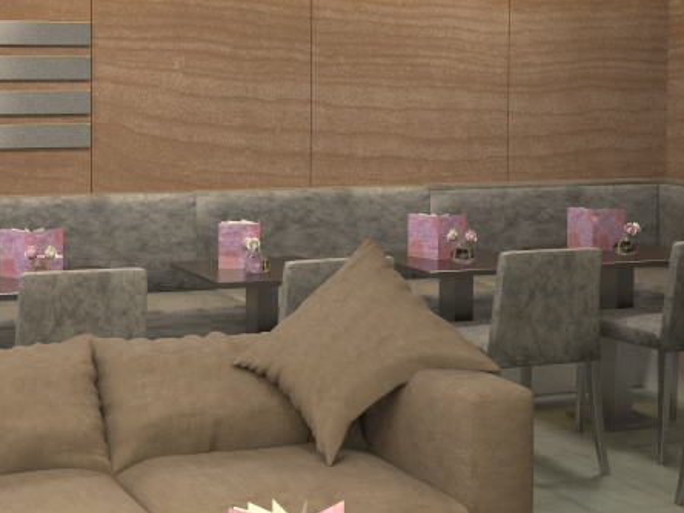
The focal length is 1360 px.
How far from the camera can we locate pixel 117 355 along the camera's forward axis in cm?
336

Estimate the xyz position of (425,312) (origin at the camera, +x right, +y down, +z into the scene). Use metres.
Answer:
(0.20, 0.13, 3.40)

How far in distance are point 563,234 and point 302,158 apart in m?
1.24

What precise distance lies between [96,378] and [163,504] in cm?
45

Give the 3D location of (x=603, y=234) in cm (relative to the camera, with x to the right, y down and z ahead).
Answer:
(99, -9, 538)

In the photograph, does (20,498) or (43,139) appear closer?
(20,498)

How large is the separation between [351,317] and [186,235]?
2136 mm

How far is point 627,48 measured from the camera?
6417 mm

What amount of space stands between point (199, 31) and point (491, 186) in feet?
4.78

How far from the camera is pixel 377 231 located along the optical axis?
5770 millimetres

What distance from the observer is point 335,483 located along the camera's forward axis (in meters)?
3.18

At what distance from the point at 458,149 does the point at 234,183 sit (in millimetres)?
1070

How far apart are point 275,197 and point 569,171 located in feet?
5.04

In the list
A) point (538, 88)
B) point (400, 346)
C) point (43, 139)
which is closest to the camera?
point (400, 346)

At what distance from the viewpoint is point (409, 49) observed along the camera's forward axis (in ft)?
19.5

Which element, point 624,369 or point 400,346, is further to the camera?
point 624,369

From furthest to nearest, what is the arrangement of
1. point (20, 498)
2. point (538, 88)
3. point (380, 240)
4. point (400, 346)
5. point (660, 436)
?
point (538, 88), point (380, 240), point (660, 436), point (400, 346), point (20, 498)

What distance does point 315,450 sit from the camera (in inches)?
135

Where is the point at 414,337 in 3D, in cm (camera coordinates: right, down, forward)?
(17, 19, 336)

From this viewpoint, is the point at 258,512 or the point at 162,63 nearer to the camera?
the point at 258,512

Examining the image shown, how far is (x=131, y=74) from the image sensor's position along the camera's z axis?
5398mm

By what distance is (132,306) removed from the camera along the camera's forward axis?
397 cm

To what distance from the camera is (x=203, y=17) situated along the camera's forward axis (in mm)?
5502
